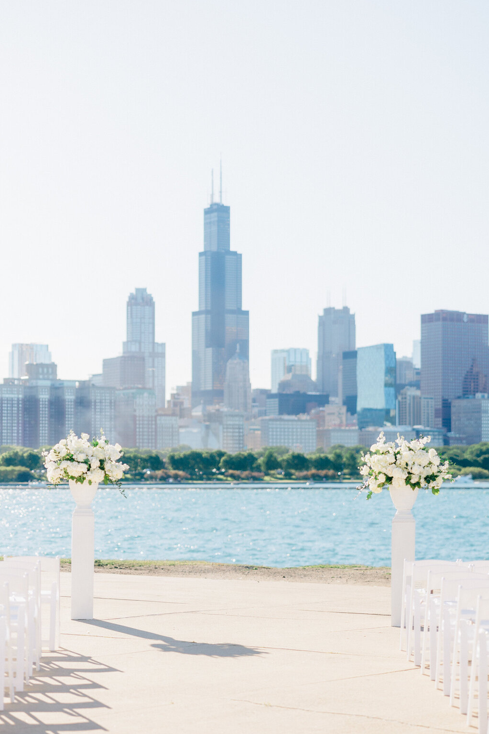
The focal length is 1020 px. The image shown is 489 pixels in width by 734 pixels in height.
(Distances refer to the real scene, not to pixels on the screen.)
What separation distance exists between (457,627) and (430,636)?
133 cm

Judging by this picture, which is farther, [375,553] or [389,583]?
[375,553]

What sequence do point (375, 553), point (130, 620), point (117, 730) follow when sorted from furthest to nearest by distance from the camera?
point (375, 553), point (130, 620), point (117, 730)

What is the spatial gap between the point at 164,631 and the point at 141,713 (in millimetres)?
4162

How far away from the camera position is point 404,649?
34.9 feet

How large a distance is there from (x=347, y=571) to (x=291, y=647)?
34.3ft

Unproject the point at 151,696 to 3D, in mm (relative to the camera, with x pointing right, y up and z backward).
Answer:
(-753, -2675, -8283)

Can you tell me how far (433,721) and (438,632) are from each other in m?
1.33

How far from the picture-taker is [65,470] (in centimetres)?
1279

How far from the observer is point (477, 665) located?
7.98 meters

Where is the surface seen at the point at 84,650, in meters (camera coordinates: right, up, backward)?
(-1.65, -2.92, -10.48)

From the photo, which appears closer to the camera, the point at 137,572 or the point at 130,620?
the point at 130,620

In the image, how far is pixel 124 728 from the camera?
723 centimetres

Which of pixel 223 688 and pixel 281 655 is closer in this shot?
pixel 223 688

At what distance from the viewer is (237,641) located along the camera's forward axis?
11019 mm

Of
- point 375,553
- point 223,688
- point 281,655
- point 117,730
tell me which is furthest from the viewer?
point 375,553

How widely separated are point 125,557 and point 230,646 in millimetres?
34428

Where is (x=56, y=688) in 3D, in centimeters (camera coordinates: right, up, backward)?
(-160, -272, -864)

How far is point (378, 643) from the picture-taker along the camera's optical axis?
1097cm

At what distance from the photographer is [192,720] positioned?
744 centimetres

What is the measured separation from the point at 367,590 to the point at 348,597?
119 centimetres

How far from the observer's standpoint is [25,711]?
7.81m

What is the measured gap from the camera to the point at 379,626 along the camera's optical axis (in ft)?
40.2
